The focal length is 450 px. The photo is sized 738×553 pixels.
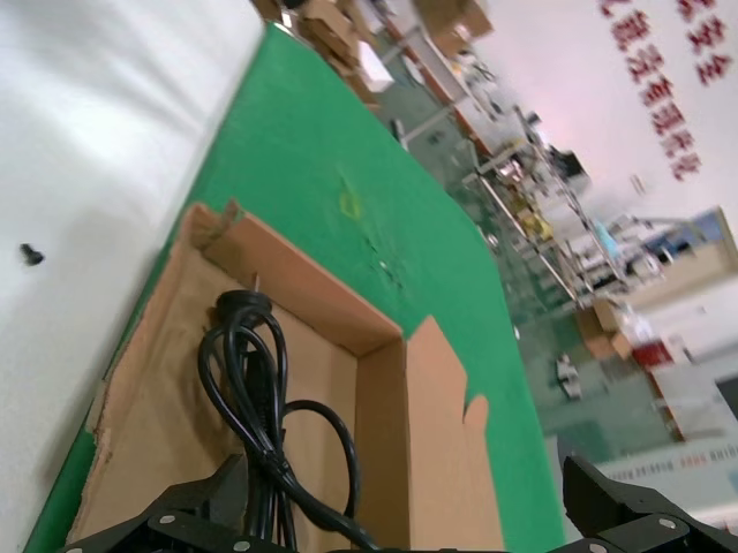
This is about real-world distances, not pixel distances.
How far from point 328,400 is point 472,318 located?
367 mm

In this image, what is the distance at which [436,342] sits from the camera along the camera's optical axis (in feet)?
1.473

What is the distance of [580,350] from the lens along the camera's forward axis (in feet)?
15.050

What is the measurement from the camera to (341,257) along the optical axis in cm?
47.7

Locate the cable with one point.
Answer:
(248, 380)

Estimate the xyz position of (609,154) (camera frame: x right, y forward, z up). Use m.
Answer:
(2.657, 5.008, 1.391)

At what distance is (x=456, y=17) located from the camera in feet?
7.901

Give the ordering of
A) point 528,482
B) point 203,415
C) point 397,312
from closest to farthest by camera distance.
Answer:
point 203,415
point 397,312
point 528,482

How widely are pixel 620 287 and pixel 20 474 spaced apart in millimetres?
5982

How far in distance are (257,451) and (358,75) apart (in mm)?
1626

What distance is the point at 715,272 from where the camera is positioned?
5.524 m

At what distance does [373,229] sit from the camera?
563mm

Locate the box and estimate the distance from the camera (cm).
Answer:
(381, 392), 37.7 cm

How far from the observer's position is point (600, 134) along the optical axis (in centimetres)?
489.4

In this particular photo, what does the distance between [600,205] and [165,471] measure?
5.911 m

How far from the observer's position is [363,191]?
594 mm

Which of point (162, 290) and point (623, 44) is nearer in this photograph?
point (162, 290)

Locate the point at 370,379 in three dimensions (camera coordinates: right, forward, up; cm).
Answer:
(-0.1, 39.2, -8.7)

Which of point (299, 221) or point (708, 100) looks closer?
point (299, 221)
